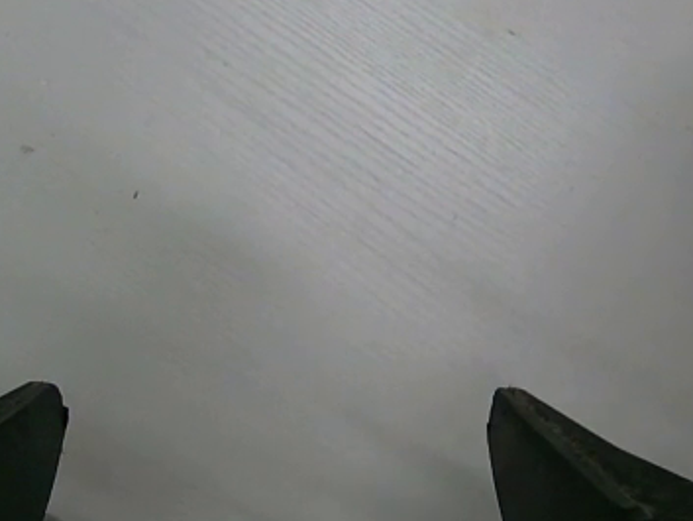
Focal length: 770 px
Input: depth from camera for pixel 650,111
(in cm)
Output: 37.0
Input: Can you tell how far pixel 126,366 is from the camera in cm?
Output: 33.2
Input: pixel 120,134 further than 70 centimeters from cam
Output: No
Input: Less than 80 centimeters between the lens and pixel 167,118?
Output: Yes
Input: So how far away from us is pixel 644,18 in this picture in cm?
Output: 36.6
Input: Has pixel 322,508 got more than 19 centimeters of space between it and the camera?
Output: Yes
Input: Quick one: depth of pixel 163,449 in cm?
Output: 33.7
Input: Pixel 163,449 to pixel 650,111, how far in cm?
Output: 27.2
